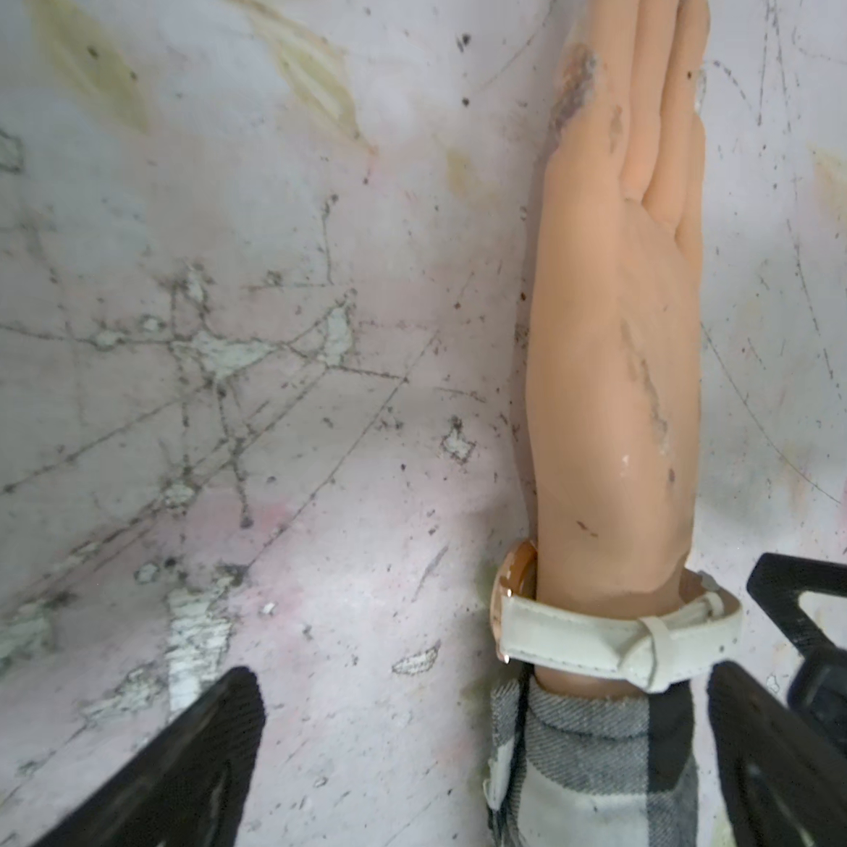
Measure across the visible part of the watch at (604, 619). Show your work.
True size ~ 6.6 cm
Edges: (491, 597), (736, 646)
Size in pixels = sqrt((736 - 491)**2 + (646 - 597)**2) = 250 px
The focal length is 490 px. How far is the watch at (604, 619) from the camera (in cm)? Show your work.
Distance from the camera = focal length * true size / size in pixels = 490 * 6.6 / 250 = 12.9 cm
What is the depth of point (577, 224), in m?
0.11
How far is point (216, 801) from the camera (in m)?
0.08
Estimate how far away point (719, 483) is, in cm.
21.9
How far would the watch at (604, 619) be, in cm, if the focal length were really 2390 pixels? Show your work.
Distance from the camera = focal length * true size / size in pixels = 2390 * 6.6 / 250 = 63.1 cm
